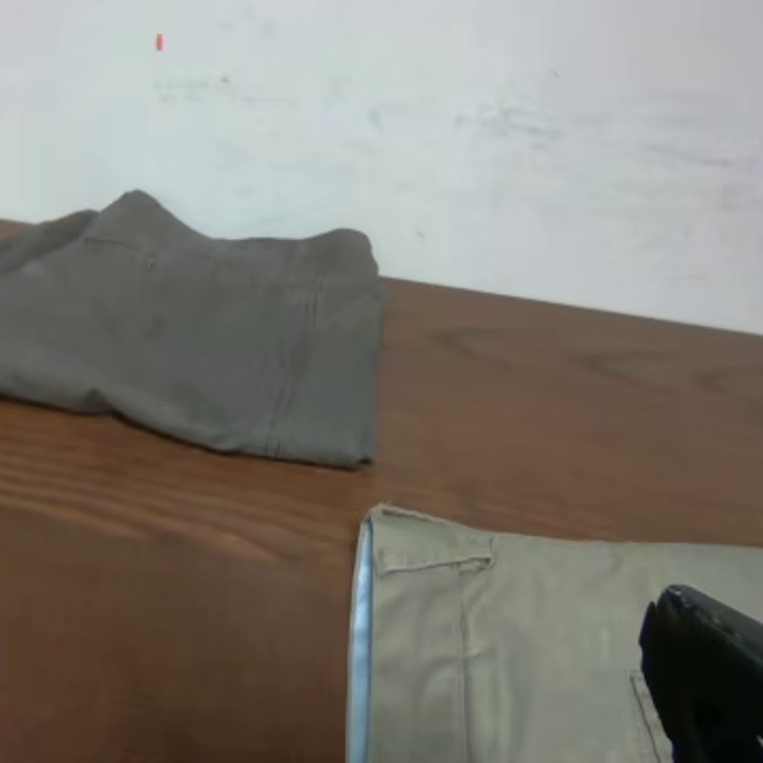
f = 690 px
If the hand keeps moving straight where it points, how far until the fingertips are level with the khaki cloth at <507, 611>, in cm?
16.5 cm
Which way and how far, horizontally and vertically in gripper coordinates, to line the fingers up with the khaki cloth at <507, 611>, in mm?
85 mm to the right and 160 mm down
